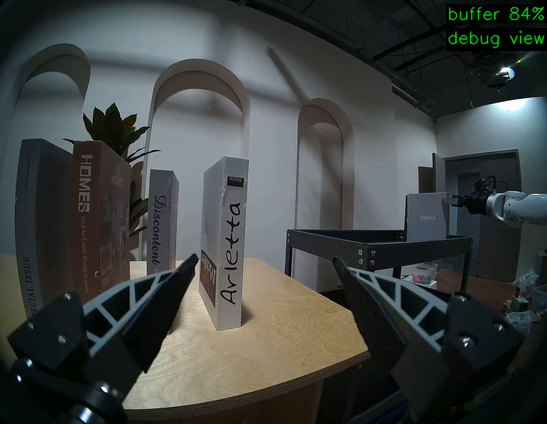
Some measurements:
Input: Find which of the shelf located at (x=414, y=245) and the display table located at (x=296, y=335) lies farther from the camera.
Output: the shelf
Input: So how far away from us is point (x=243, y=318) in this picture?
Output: about 0.35 m
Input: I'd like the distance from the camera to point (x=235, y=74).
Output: about 1.71 m
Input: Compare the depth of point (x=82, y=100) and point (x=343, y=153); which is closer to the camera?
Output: point (x=82, y=100)
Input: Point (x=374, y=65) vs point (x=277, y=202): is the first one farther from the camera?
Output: yes
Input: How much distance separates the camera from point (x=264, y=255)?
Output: about 1.84 m
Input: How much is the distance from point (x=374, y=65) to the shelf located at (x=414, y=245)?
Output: about 3.19 m
